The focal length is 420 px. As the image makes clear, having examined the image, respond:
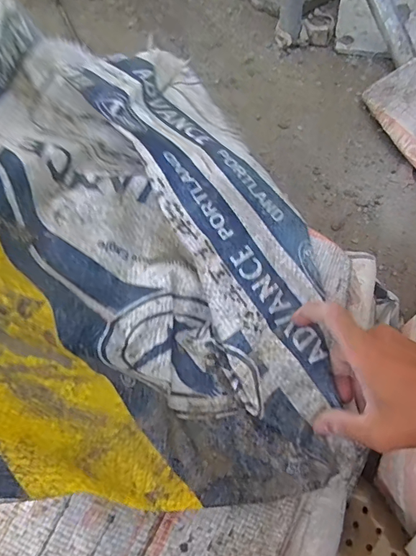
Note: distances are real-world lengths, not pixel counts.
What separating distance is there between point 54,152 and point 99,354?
7.29 inches

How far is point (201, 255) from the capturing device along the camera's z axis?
0.37m

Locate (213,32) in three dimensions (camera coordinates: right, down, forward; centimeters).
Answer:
(1.6, -57.8, 98.8)

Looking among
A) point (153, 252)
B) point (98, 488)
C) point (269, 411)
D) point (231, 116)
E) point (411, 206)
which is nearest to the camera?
point (98, 488)

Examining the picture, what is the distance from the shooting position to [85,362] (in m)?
0.30

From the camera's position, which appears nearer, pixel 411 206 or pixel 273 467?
pixel 273 467

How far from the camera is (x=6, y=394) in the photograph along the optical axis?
24.7 centimetres

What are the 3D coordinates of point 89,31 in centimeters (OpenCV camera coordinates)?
(-26.8, -57.1, 100.9)

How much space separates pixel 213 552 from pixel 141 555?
0.167 feet

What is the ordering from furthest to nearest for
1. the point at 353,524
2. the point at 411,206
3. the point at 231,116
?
1. the point at 231,116
2. the point at 411,206
3. the point at 353,524

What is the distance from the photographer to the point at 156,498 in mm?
268

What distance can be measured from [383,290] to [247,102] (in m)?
0.52

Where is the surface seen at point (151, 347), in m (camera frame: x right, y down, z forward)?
(-0.042, 0.054, 0.341)

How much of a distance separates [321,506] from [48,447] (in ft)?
0.79

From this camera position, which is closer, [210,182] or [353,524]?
[210,182]

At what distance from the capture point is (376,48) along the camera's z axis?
0.89 metres

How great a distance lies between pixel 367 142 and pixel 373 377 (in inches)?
23.61

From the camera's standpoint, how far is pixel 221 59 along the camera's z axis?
0.94 m

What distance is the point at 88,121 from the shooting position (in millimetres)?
470

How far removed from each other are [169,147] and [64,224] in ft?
0.39

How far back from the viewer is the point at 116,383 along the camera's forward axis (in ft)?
0.96

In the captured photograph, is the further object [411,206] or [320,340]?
[411,206]

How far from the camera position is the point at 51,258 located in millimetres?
338
